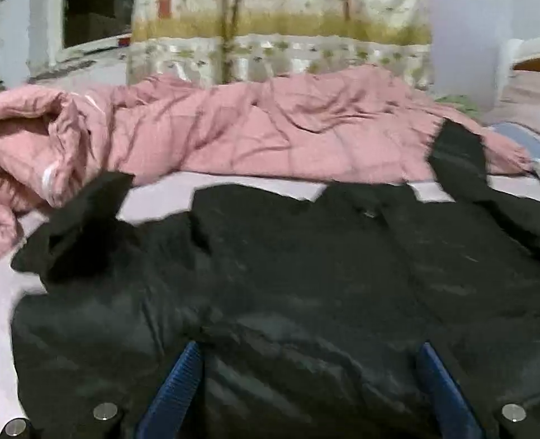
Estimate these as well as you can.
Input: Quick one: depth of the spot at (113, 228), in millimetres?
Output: 400
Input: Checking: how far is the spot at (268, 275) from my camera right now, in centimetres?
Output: 33.5
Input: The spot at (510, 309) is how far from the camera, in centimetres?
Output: 26.0
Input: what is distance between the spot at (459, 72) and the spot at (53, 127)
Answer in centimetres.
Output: 156.2
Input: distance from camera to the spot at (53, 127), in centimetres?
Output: 45.7
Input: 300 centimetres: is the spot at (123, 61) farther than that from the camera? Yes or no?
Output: No
